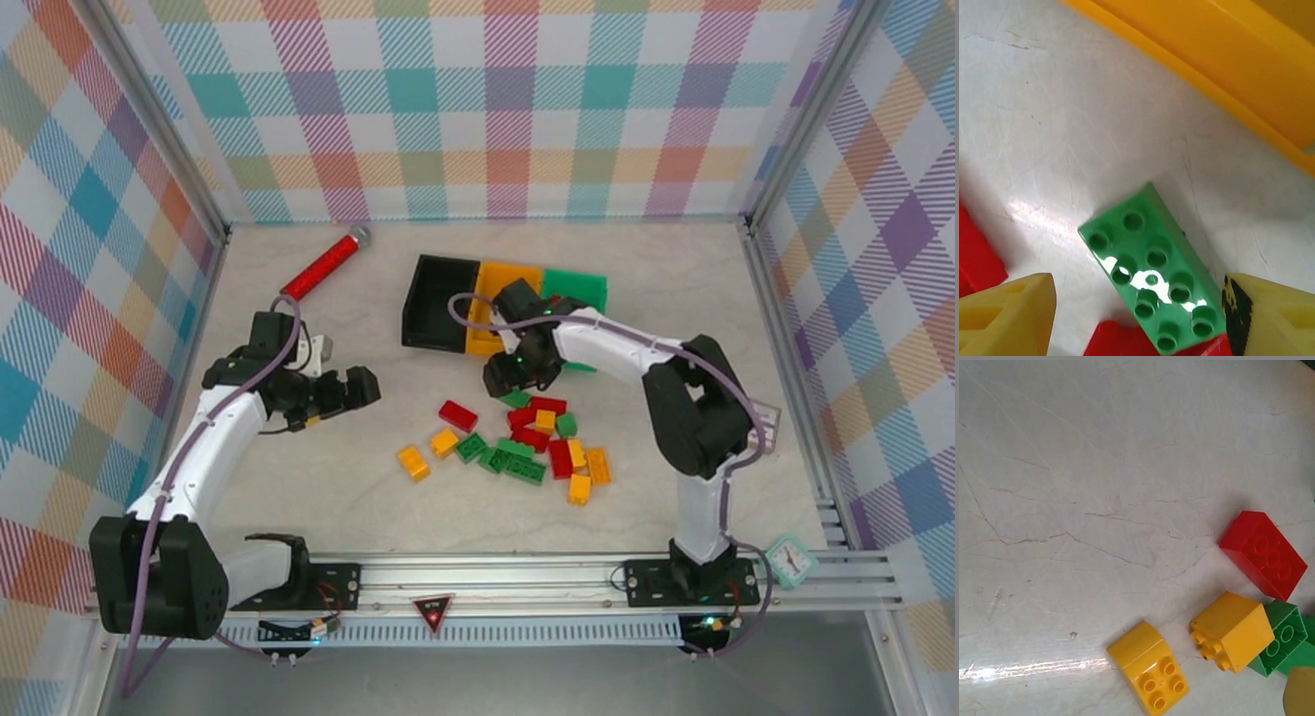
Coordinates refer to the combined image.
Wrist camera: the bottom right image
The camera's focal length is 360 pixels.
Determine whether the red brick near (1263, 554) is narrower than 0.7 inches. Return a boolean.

False

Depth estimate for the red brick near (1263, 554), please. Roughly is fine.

Approximately 9 inches.

